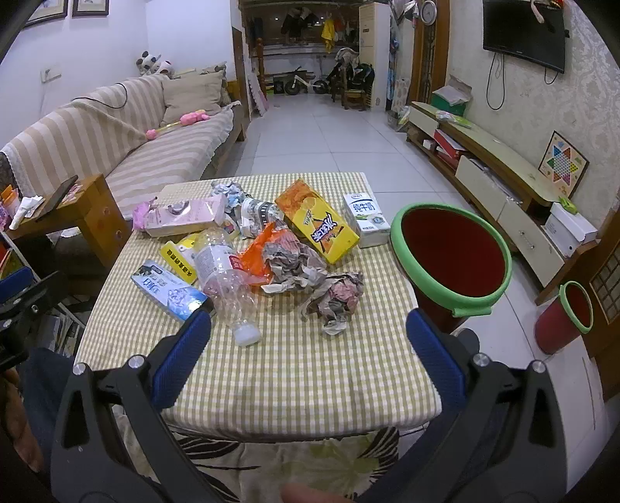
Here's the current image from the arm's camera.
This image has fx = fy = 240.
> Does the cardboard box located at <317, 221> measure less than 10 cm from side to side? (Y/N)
Y
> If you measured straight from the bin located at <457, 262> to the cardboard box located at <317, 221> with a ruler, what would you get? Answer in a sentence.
They're about 35.4 cm apart.
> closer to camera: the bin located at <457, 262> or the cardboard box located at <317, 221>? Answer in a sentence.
The cardboard box is nearer the lens.
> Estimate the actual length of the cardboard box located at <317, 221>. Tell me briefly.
Somewhere around 13.2 cm.
